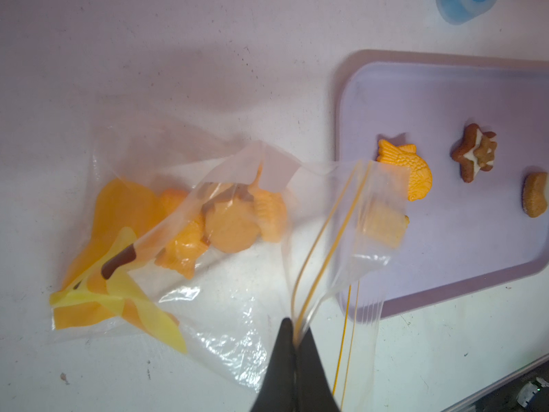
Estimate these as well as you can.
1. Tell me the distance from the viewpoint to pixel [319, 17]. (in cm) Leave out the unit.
16.9
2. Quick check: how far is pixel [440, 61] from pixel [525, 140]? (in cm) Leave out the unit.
15.1
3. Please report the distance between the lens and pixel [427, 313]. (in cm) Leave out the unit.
26.4
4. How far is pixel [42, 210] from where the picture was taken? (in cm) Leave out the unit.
16.0
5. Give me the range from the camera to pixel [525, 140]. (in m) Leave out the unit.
0.239
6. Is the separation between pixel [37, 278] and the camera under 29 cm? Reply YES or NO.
YES
